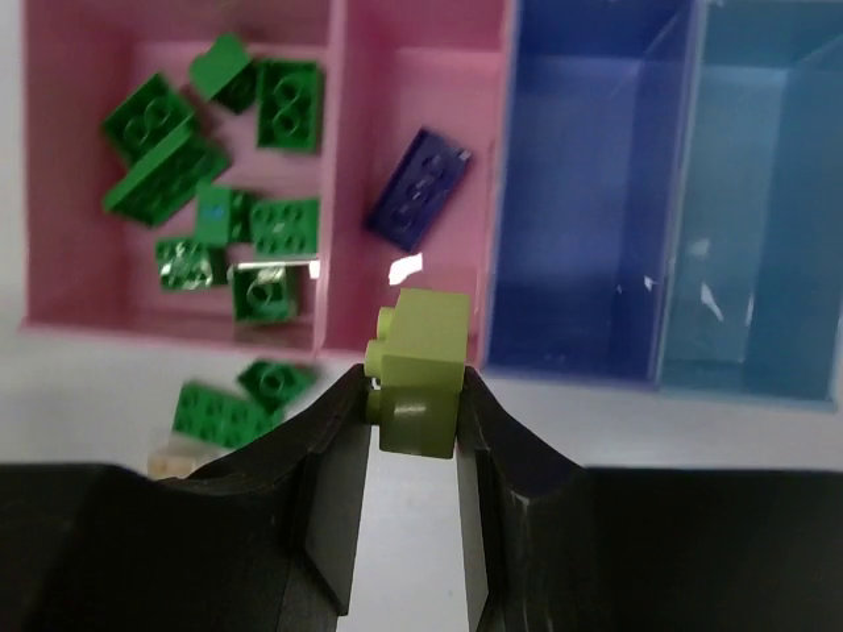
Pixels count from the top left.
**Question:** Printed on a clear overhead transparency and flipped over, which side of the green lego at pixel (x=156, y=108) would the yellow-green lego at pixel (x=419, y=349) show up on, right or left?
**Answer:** Left

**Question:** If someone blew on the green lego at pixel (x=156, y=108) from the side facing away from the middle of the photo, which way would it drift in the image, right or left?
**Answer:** Right

